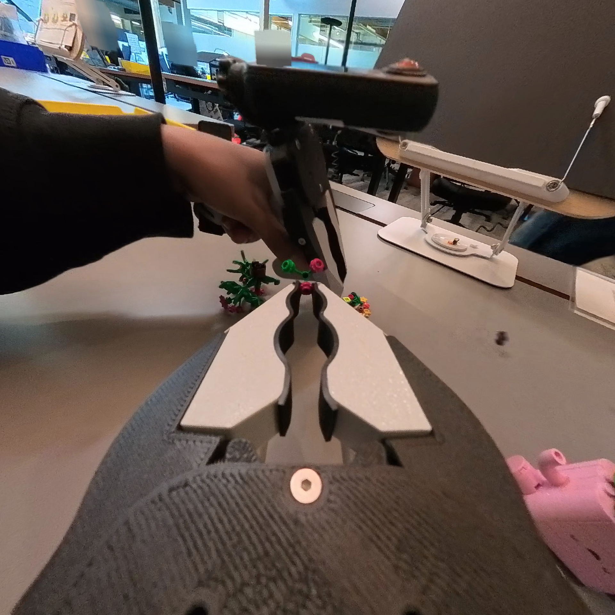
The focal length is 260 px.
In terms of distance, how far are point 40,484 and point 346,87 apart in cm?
27.0

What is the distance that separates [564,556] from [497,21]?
52.8 cm

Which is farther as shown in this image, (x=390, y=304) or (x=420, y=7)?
(x=420, y=7)

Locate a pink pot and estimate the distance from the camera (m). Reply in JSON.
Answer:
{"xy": [572, 519], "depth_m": 0.127}

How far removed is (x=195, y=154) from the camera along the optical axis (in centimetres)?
17.7

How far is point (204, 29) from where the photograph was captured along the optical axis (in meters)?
4.694

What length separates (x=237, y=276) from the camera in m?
0.306

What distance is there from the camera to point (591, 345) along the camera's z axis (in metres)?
0.307

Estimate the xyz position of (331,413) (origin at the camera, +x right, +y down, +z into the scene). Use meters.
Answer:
(0.007, 0.029, 0.072)

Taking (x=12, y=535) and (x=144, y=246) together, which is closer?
(x=12, y=535)

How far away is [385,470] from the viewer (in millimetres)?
52

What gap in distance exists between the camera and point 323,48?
4.793m

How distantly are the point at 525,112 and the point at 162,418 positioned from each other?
1.492ft

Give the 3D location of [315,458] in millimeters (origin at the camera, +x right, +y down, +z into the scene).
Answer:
(5, 98, 167)

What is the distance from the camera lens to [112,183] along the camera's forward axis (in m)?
0.168

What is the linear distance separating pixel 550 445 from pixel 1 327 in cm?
44.1

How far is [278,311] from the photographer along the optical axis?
10.7 centimetres

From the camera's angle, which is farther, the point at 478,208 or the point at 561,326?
the point at 478,208

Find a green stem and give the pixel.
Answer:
(304, 274)
